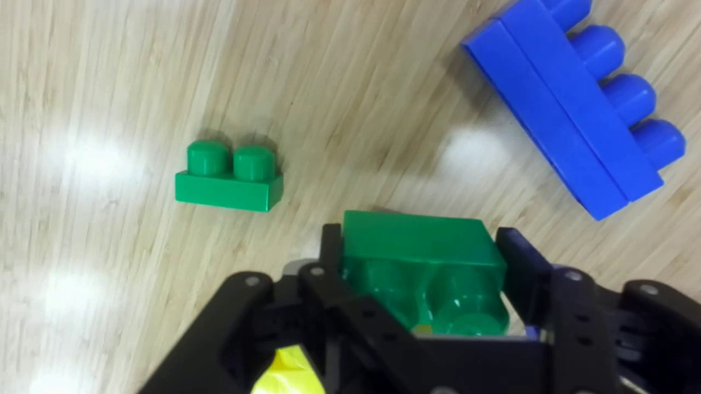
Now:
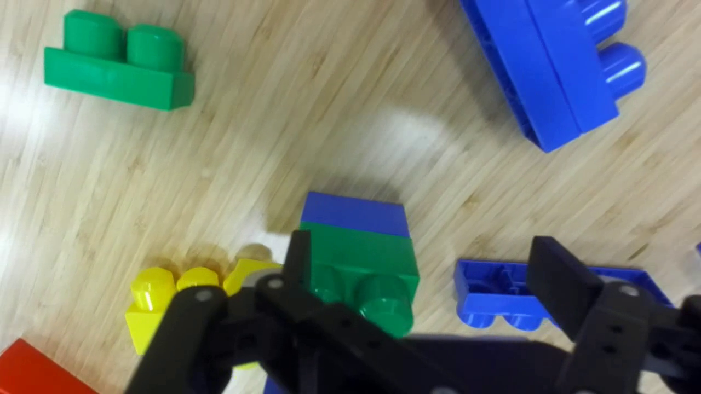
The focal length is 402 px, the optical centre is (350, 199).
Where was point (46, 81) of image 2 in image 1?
[176, 198]
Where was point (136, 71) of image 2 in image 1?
[240, 185]
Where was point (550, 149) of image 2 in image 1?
[601, 217]
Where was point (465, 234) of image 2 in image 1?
hidden
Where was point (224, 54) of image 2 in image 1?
[305, 158]
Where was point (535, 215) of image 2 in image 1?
[599, 269]
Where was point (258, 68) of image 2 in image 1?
[332, 166]
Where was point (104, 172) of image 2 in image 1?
[214, 255]
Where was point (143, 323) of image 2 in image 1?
hidden
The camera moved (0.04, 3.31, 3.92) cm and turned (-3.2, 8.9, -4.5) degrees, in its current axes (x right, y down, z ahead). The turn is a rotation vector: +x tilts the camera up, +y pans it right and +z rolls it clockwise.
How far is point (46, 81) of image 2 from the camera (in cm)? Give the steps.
In image 1: (176, 198)
Lens distortion: small
Corrected for the turn = (176, 198) rotated by (3.2, -8.9, 4.5) degrees = (97, 157)
Parallax in y = 157 - 81 = 76 px
Pixels from centre = 157 - 199 = -42 px
Depth = (focal length × move down - pixels from centre × move ahead) / parallax = (402 × 3.31 - (-42) × 3.92) / 76 = (1330.62 - (-164.64)) / 76 = 1495.26 / 76 = 19.7 cm
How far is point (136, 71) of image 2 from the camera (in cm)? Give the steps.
In image 1: (240, 185)
Lens distortion: small
Corrected for the turn = (240, 185) rotated by (3.2, -8.9, 4.5) degrees = (171, 149)
Parallax in y = 149 - 71 = 78 px
Pixels from centre = 149 - 199 = -50 px
Depth = (focal length × move down - pixels from centre × move ahead) / parallax = (402 × 3.31 - (-50) × 3.92) / 78 = (1330.62 - (-196)) / 78 = 1526.62 / 78 = 19.6 cm
